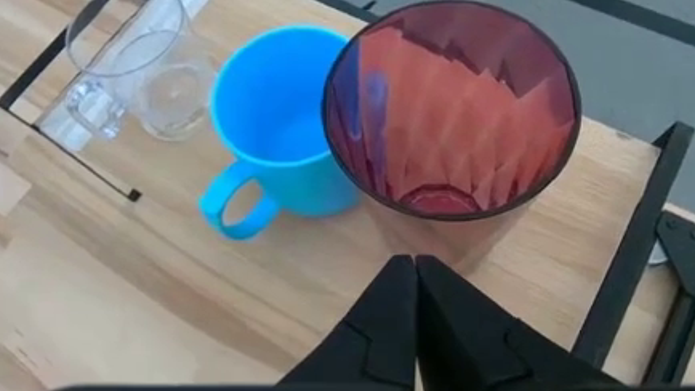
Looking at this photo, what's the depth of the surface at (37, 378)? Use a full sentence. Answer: Seen from the camera, the surface at (37, 378) lies at a depth of 0.479m.
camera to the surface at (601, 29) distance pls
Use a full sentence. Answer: The image puts the surface at (601, 29) at a depth of 1.544m.
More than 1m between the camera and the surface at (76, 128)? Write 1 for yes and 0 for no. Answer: 0
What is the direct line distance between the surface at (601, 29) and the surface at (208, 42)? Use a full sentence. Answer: The surface at (208, 42) lies at a distance from the surface at (601, 29) of about 1.486m.
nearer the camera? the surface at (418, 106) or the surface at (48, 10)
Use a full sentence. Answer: Comparing the surface at (418, 106) and the surface at (48, 10), the smaller distance from the camera belongs to the surface at (418, 106).
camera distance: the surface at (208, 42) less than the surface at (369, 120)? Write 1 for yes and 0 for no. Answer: 0
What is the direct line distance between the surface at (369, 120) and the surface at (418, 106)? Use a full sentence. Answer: Between the surface at (369, 120) and the surface at (418, 106), the distance is 0.027m.
